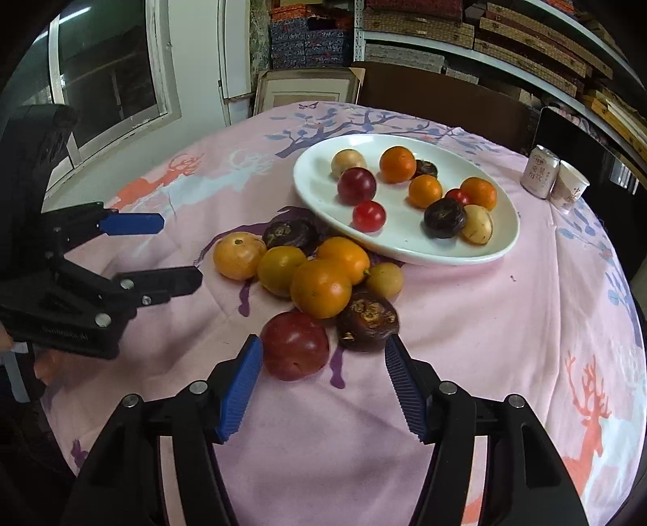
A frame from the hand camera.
Q1. Is it the white oval plate located at x=502, y=239 or pixel x=533, y=312 that's farther from the camera? Return JSON.
A1. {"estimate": "white oval plate located at x=502, y=239"}

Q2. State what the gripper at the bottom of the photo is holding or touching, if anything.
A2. The gripper isn't holding anything; its two fingers are open.

Q3. Measure how far the large red fruit located at x=294, y=345 and pixel x=321, y=409 are from each other. Use mm. No need to be exact. Return JSON.
A3. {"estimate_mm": 45}

Q4. From this vantage point, how far off is the large red fruit located at x=294, y=345 (mm)? No need to be exact. Return JSON.
A4. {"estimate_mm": 124}

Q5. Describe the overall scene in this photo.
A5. A round table is covered with a pink cloth printed with deer and branches, and it holds small round fruits, some on a white plate and some piled directly on the cloth. Black gripper fingers with blue pads reach in from the bottom edge, and another black mechanism with blue pads is at the left. Behind the table are a window, a picture frame and shelves stacked with patterned items.

Q6. What is the distance between the dark wrinkled fruit located at x=367, y=321 and the white oval plate located at x=502, y=239, measured point to point (mm)? No need to be exact. Return JSON.
A6. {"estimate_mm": 164}

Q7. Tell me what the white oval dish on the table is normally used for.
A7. It is normally used for serving or holding food.

